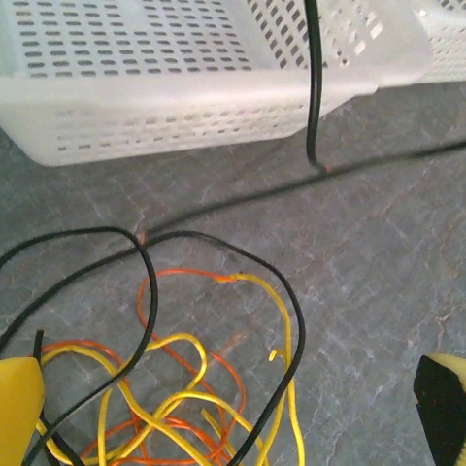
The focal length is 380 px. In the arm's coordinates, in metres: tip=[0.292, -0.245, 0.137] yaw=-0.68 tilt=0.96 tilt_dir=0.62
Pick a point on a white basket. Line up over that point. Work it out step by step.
White basket: pixel (84, 80)
Going straight down, the gripper lands at: (146, 399)
Offset right in the picture ≈ -0.047 m
Offset up in the picture ≈ 0.101 m
Picture right, in the arm's axes = (cos(yaw), sin(yaw)) = (cos(-0.68), sin(-0.68)) = (0.778, -0.629)
Picture up, in the arm's axes = (-sin(yaw), cos(yaw)) = (0.629, 0.778)
Move = offset right × picture right + offset up × picture up = -0.047 × (0.778, -0.629) + 0.101 × (0.629, 0.778) = (0.027, 0.108) m
Goal = tip + move = (0.292, -0.245) + (0.027, 0.108) = (0.319, -0.137) m
Distance to move = √(0.027² + 0.108²) = 0.111 m
Already lined up (within 0.02 m)? 0.111 ≥ 0.02, so no
